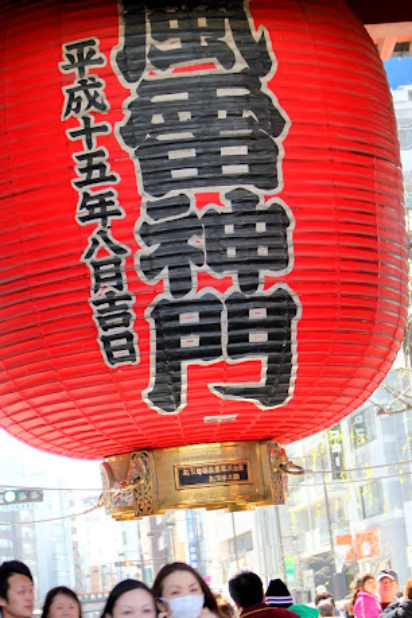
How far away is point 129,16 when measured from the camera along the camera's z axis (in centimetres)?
461

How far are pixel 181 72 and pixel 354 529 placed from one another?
107ft

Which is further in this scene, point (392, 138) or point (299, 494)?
point (299, 494)

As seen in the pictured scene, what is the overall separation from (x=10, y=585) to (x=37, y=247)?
4.47 ft

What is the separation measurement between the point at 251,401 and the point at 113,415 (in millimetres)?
539

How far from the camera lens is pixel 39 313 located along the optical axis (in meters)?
4.51

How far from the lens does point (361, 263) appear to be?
4669 millimetres

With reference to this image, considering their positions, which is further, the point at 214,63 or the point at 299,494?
the point at 299,494

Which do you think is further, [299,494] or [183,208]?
[299,494]

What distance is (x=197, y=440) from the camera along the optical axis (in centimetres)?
481

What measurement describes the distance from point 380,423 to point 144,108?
1175 inches

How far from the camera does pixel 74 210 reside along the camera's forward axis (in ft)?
14.4

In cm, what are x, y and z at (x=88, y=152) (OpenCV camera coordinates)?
(-43, -57, 437)

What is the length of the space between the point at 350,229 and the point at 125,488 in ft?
4.60

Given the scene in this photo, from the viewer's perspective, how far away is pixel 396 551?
1296 inches

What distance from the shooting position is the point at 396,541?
3295cm

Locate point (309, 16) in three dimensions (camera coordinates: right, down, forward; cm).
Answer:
(41, -116, 481)

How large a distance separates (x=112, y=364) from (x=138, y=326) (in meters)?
0.20

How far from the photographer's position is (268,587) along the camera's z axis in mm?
6444

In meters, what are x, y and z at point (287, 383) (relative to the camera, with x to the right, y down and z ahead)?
(0.31, 0.28, 4.59)

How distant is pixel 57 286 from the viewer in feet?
14.6
